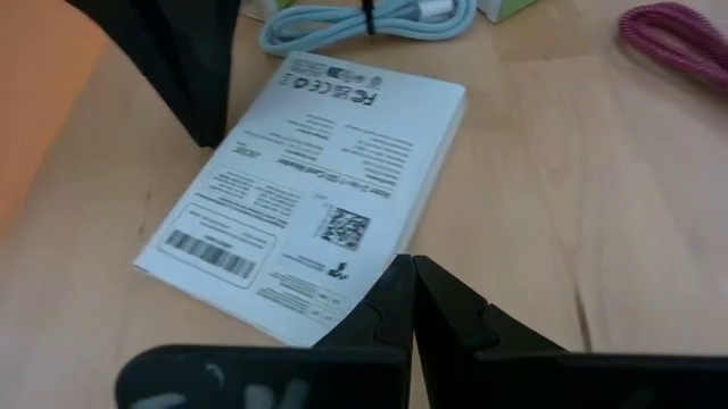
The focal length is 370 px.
Operator: Tell me how far into the scene the surface at (x=47, y=369) sits, measured from the camera. Give it in cm. Digits only.
Robot: 13
Operator: The surface at (x=141, y=164) farther than the surface at (x=114, y=316) by, in cm? Digits only.
Robot: 3
Operator: What is the depth value of the surface at (x=306, y=223), in cm? Digits only.
Robot: 14
